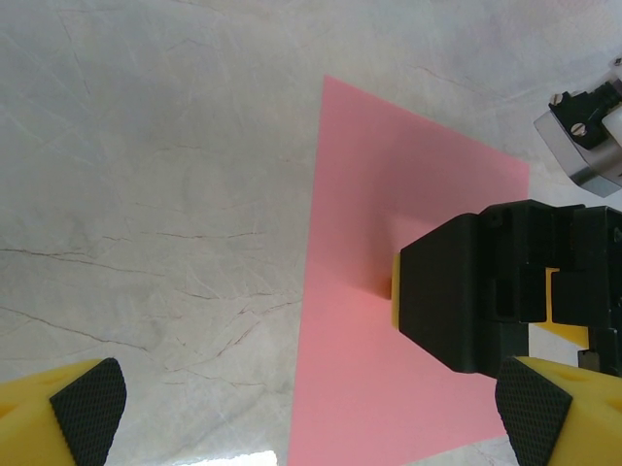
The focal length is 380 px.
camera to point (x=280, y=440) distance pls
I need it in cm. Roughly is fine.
That's 17 cm.
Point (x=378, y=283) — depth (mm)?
It's 200 mm away.
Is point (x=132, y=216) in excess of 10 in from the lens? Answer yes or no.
no
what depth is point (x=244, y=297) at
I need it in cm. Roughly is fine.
16 cm, roughly.
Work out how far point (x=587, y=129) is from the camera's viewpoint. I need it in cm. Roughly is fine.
The camera is 16 cm from point (x=587, y=129).
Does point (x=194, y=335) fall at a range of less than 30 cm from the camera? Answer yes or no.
yes
